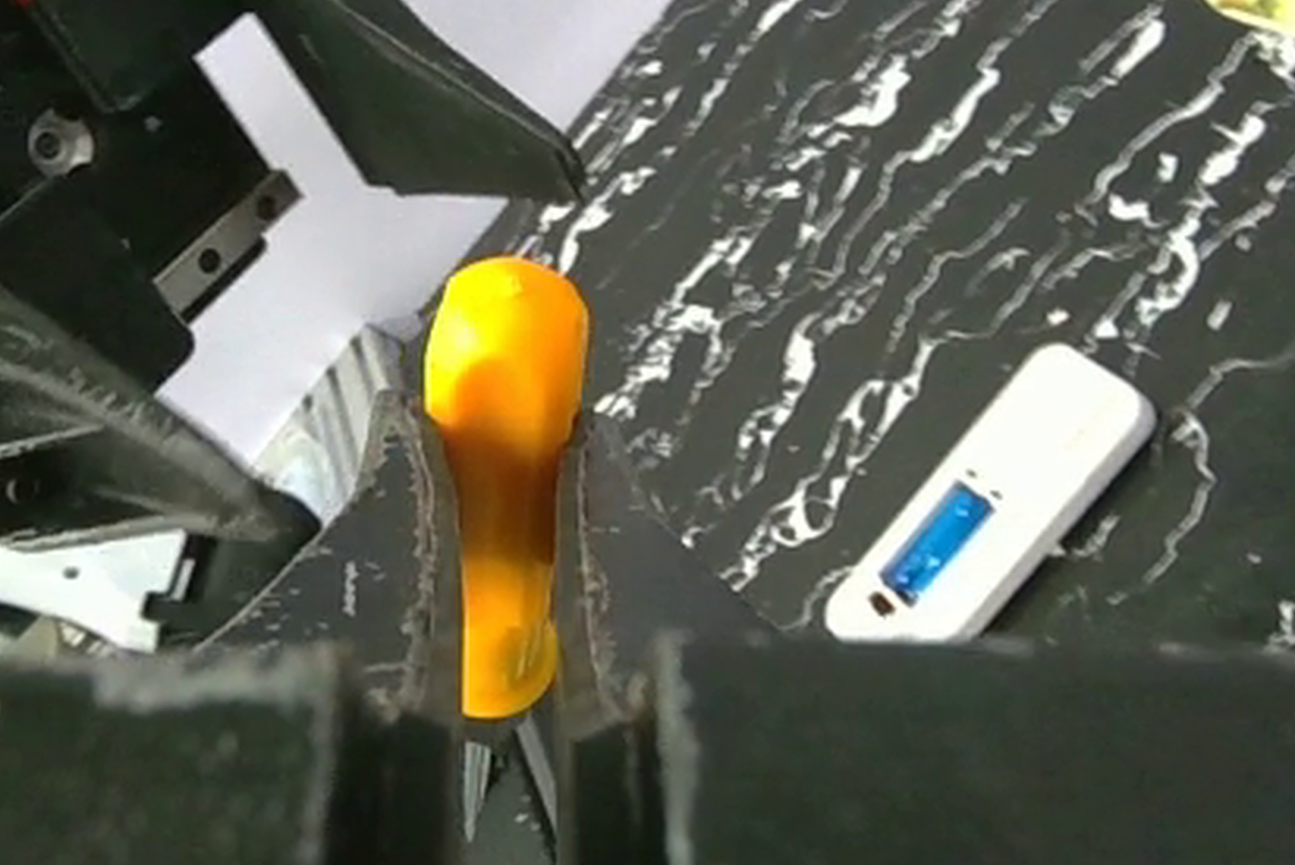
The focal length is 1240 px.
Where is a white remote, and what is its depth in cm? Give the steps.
Position in the image: (1045, 451)
Edges: (937, 472), (1041, 558)
Span in pixels = sqrt((1041 - 937)^2 + (558 - 472)^2) = 135 px
True span: about 4.7 cm
Depth = focal length * true span / span in pixels = 1240 * 4.7 / 135 = 43.2 cm
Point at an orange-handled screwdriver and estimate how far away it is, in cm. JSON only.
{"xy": [507, 344], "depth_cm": 11.9}
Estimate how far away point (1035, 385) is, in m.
0.429
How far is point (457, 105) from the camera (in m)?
0.251
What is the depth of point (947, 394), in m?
0.478
